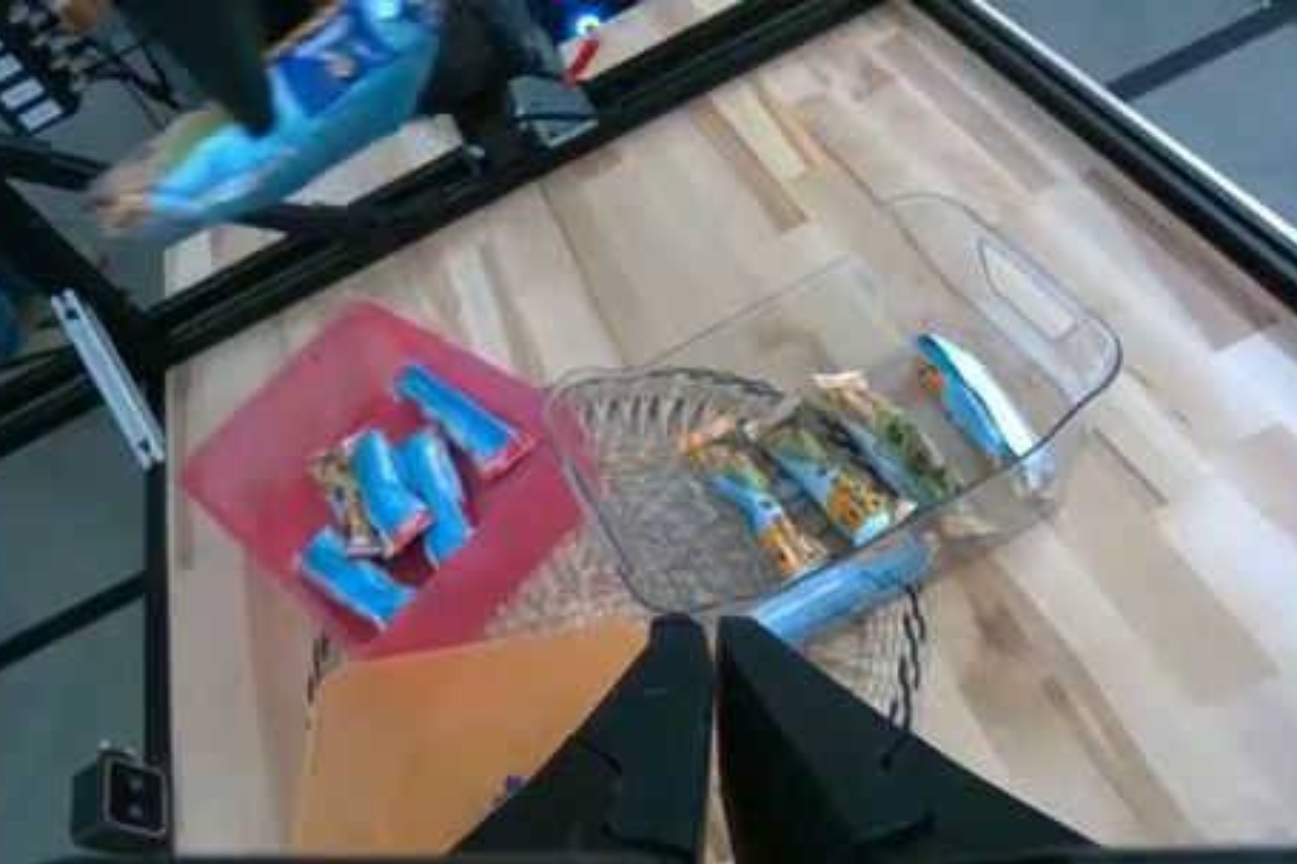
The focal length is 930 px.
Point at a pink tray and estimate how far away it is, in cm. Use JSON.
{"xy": [323, 397], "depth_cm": 68.6}
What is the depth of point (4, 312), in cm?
235.4
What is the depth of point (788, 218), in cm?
68.0
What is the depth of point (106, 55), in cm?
162.9
